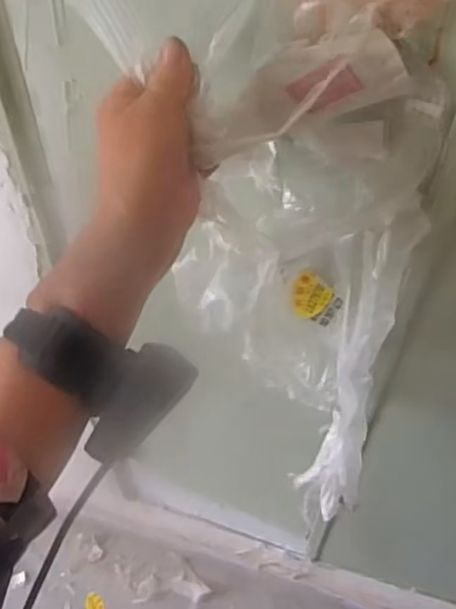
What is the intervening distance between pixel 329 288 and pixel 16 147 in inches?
12.13

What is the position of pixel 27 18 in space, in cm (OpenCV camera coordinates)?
(-14.7, -21.0, 44.4)

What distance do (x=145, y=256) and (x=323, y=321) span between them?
0.284 m

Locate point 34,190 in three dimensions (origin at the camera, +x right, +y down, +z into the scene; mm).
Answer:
(-187, -109, 594)

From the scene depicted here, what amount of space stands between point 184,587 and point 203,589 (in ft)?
0.131

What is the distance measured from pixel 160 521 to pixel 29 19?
1.000m

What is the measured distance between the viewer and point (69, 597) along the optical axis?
4.470 feet

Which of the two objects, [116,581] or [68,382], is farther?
[116,581]

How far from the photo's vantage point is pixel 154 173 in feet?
1.116

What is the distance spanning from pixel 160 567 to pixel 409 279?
1062 millimetres

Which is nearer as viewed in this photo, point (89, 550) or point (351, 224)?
point (351, 224)

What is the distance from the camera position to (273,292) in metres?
0.549

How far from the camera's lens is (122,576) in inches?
53.97

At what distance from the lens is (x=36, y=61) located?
47.3cm

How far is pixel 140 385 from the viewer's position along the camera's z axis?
1.162 feet

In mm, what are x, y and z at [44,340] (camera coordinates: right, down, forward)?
(-97, 19, 332)

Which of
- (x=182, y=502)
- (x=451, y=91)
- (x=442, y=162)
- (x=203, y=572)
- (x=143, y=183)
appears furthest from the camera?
(x=203, y=572)

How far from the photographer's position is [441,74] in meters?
0.380

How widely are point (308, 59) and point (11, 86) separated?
26.6 centimetres

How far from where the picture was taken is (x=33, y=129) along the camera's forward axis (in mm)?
537

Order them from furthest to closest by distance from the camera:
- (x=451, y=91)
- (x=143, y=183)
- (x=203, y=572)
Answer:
(x=203, y=572), (x=451, y=91), (x=143, y=183)

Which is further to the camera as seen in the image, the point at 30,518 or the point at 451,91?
the point at 451,91

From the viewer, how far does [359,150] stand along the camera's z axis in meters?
0.431
